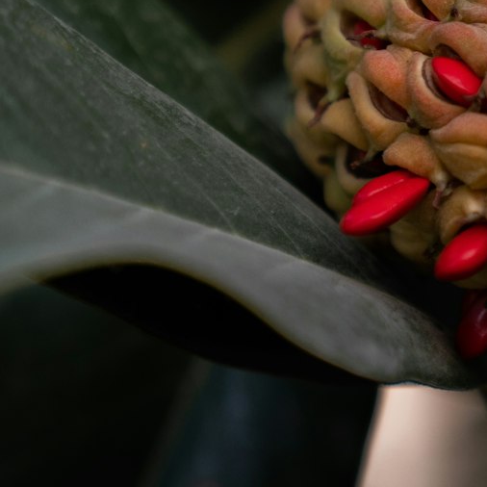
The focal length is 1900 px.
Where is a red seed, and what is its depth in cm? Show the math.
Location: (384, 206)
Edge pixels: (343, 229), (430, 182)
Span in pixels = √((430 − 343)² + (229 − 182)²) = 99 px
Actual span ≈ 1.2 cm
Depth = focal length × actual span / span in pixels = 1900 × 1.2 / 99 = 23.0 cm
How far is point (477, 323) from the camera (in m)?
0.232
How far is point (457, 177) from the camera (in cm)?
22.9
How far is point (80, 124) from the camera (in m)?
0.206
